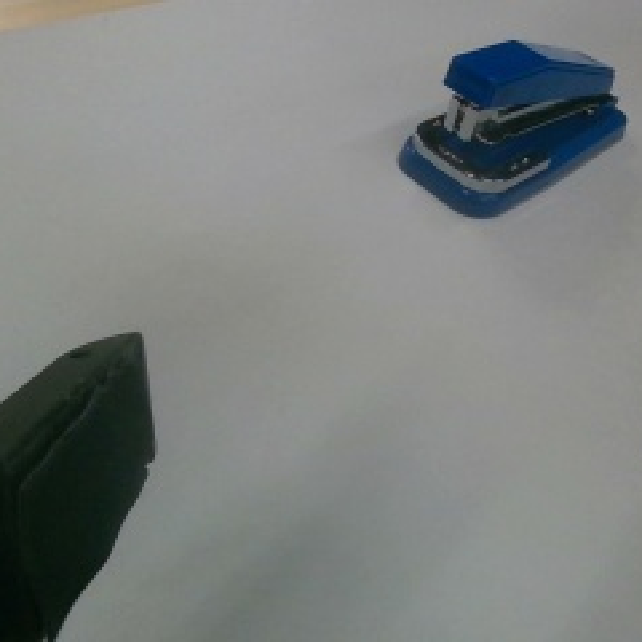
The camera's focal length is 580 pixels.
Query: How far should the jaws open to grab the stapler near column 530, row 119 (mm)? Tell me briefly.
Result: The breadth of the stapler near column 530, row 119 is about 101 millimetres.
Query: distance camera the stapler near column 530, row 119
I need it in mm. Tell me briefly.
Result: The camera sees the stapler near column 530, row 119 at a depth of 265 millimetres.
